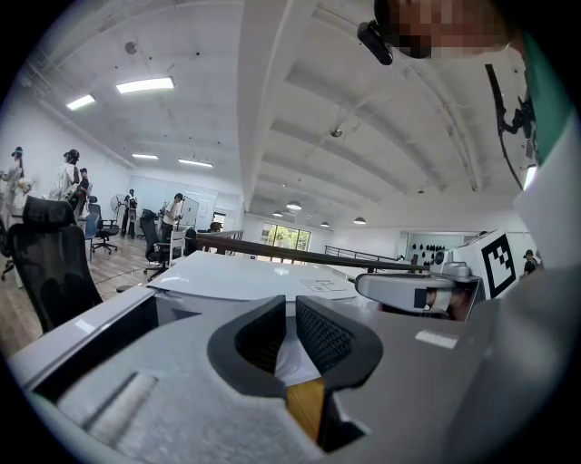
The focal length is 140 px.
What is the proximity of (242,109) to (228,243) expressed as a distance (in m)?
1.203

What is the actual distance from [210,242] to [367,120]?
2788 mm

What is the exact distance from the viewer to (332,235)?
462.3 centimetres

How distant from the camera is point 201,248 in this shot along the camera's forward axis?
85.5cm

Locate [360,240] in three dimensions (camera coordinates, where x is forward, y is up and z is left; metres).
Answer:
(4.391, -0.396, -2.408)

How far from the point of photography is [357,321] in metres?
0.061

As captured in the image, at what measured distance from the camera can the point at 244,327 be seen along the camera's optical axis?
0.060 metres

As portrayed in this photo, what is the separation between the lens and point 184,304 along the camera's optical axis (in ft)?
0.440

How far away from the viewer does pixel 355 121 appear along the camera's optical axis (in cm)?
184.2

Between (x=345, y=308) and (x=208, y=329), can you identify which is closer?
(x=208, y=329)

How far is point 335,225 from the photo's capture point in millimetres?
4626

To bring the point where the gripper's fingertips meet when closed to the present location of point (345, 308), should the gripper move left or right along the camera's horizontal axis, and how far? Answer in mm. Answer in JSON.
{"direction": "right", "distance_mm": 26}

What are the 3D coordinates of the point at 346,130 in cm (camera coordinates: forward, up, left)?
(206.4, 178.2, -100.5)

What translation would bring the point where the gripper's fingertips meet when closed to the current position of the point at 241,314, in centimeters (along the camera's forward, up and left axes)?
(-3.9, 0.2, 3.7)

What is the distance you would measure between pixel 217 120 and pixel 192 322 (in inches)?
136.77

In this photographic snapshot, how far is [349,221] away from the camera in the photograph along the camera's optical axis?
4519 mm

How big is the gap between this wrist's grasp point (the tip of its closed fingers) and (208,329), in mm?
75

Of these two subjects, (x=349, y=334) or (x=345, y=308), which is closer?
(x=349, y=334)

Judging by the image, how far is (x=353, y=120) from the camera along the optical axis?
5.959 ft

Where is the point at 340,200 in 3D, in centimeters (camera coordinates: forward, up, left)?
(418.7, 91.3, -160.6)

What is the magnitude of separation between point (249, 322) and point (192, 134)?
4.107 metres

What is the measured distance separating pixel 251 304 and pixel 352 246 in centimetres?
484.3

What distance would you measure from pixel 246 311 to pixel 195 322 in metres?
0.031
